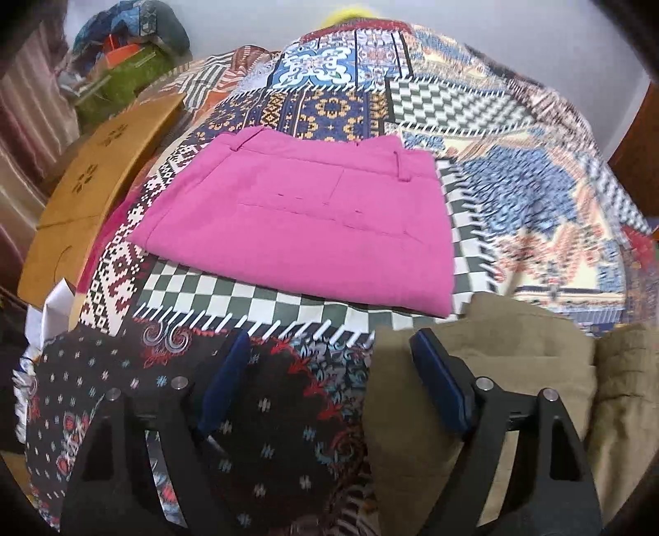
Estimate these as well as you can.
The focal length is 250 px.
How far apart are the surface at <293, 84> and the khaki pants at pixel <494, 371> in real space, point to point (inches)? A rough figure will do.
16
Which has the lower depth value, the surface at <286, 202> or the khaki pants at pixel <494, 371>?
khaki pants at pixel <494, 371>
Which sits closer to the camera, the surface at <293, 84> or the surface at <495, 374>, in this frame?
surface at <495, 374>
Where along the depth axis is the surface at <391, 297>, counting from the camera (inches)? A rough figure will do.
6
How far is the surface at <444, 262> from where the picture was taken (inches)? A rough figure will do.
6
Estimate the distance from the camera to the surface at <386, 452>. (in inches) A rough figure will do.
4
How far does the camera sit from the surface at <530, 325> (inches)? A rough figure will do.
4
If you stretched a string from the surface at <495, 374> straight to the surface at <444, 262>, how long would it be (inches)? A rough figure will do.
3
